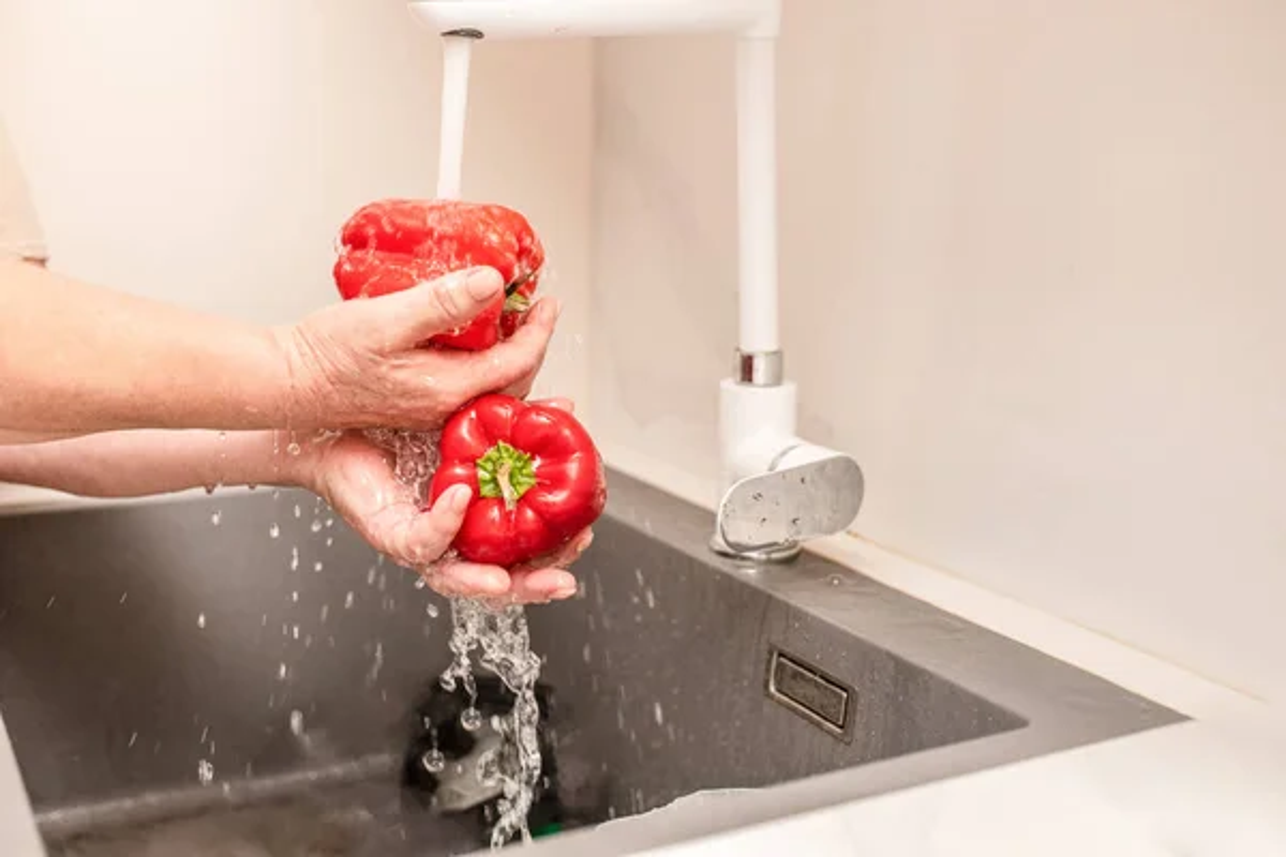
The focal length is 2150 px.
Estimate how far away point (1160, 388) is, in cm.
105.0
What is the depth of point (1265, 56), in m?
0.988
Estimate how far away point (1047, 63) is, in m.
1.099
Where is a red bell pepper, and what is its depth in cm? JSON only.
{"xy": [438, 253], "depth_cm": 104.7}
